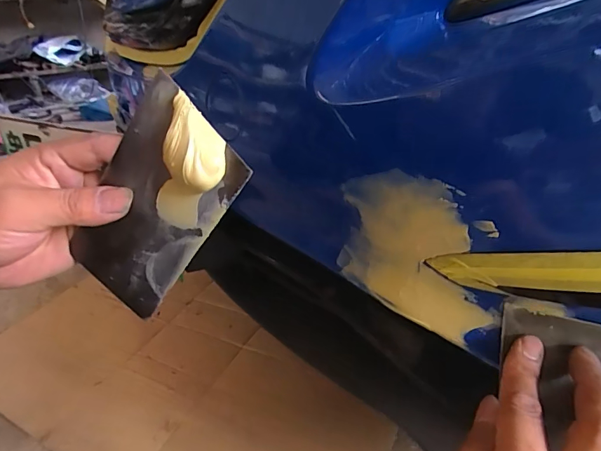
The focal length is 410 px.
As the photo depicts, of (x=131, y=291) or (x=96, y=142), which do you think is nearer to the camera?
(x=96, y=142)

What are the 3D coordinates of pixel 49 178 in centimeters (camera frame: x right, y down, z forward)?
(-14.9, -2.8, 24.1)

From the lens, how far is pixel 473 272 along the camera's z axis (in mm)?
238

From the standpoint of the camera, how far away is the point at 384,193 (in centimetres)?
24.2

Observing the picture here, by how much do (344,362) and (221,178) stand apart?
262 millimetres

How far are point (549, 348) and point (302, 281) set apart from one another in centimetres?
21.5

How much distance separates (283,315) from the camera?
0.471 meters

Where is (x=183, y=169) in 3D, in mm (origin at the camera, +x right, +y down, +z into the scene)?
(-62, -30, 215)

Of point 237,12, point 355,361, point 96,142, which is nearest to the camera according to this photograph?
point 96,142

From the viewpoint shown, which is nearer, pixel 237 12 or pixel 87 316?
pixel 237 12

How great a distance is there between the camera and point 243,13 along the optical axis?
0.636 metres

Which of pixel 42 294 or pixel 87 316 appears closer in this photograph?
pixel 87 316

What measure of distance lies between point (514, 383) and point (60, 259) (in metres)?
0.290

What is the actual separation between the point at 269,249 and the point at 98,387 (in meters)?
0.583

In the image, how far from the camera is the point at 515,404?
22.0cm

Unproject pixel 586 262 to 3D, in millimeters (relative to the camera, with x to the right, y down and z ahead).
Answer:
(141, 18, 201)

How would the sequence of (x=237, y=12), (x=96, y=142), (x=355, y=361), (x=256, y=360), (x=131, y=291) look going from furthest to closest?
(x=256, y=360) → (x=237, y=12) → (x=355, y=361) → (x=131, y=291) → (x=96, y=142)

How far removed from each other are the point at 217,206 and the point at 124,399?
2.175ft

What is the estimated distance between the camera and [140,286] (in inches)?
10.29

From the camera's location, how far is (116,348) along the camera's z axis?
85.9 centimetres

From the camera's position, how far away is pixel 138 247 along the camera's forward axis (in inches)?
10.05

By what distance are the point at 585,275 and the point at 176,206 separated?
22.0 centimetres

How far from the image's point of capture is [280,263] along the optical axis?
0.410m
